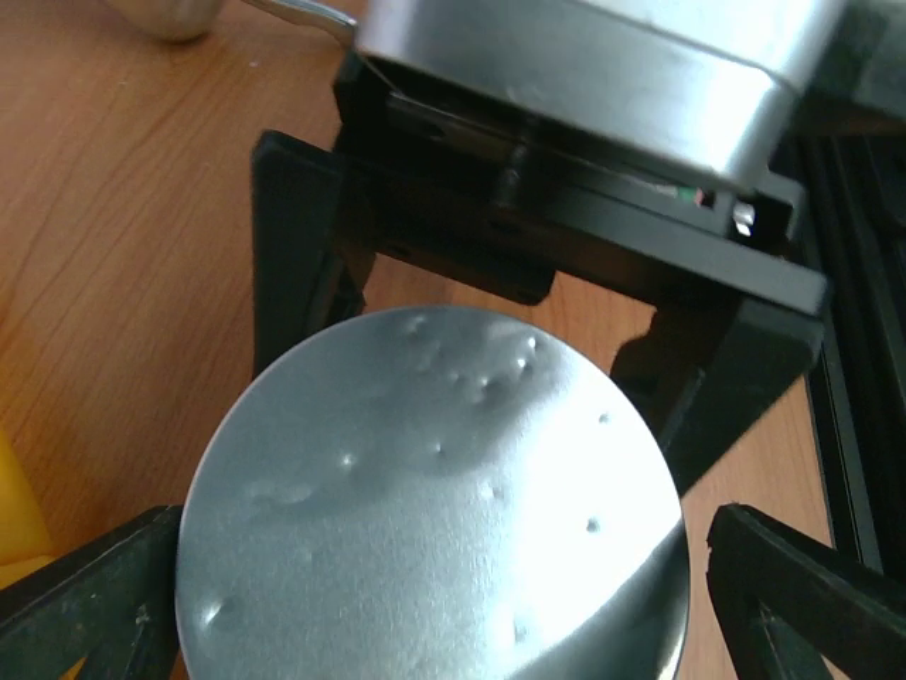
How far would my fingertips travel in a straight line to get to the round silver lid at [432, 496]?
roughly 1.0 cm
